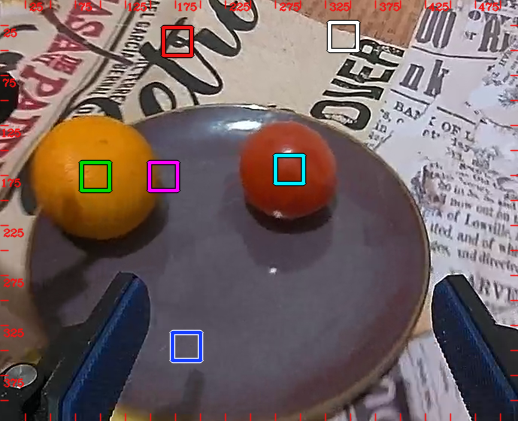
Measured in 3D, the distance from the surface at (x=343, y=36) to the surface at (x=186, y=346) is 29.2 centimeters.
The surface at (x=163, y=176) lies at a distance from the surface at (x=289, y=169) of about 7.8 centimeters.
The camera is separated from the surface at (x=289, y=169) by 21.4 centimeters.
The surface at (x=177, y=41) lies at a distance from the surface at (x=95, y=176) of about 20.7 centimeters.
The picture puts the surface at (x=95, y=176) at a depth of 20.2 centimeters.
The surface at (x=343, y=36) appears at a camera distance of 37.3 centimeters.
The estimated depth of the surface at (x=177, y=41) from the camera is 36.6 centimeters.
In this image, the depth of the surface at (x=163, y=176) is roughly 25.4 centimeters.
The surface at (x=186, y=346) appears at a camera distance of 19.6 centimeters.
